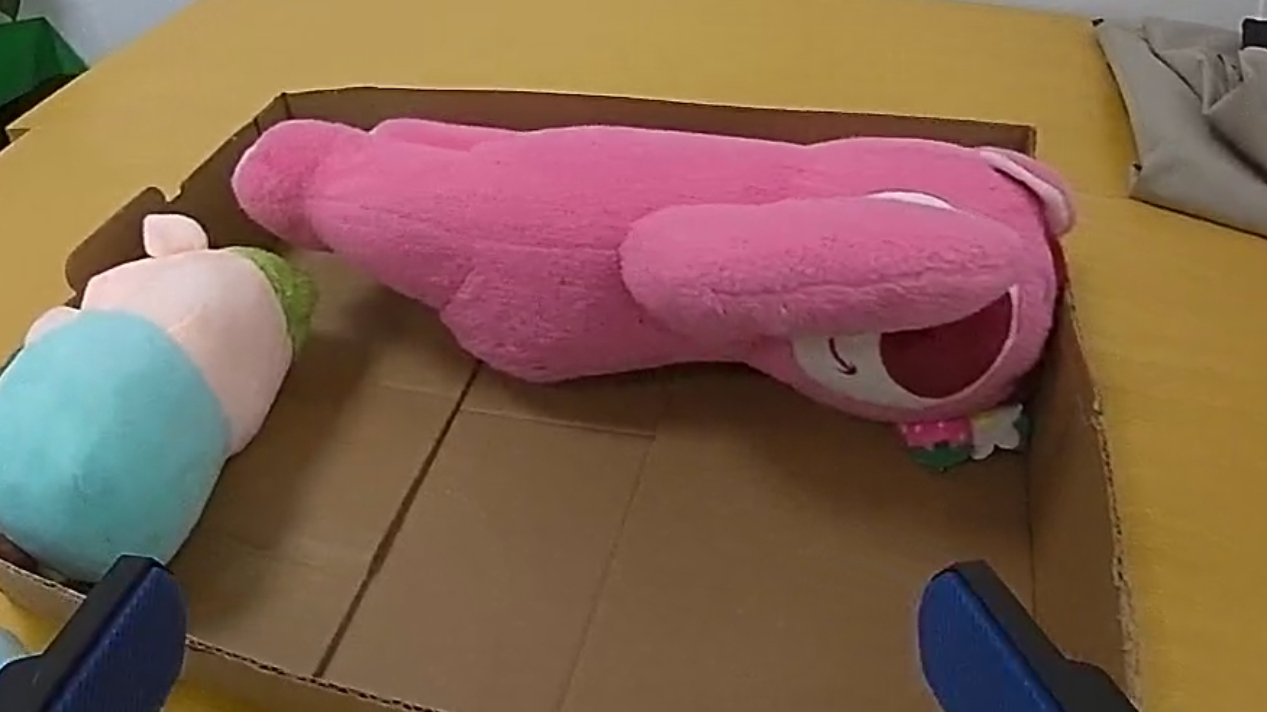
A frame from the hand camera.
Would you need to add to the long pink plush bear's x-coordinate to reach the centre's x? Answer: no
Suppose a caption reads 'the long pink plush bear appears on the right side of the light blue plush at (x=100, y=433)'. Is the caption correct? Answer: yes
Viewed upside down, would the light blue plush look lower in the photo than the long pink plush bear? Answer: no
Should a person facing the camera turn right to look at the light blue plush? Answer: yes
